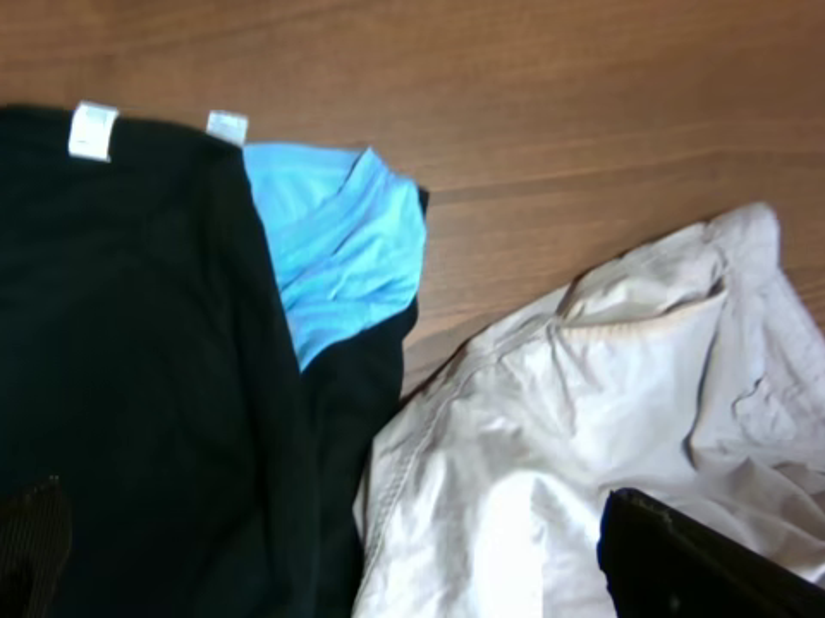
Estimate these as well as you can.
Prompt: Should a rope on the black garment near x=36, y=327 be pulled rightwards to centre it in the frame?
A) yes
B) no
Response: A

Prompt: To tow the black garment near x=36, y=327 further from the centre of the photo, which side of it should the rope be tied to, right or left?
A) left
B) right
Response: A

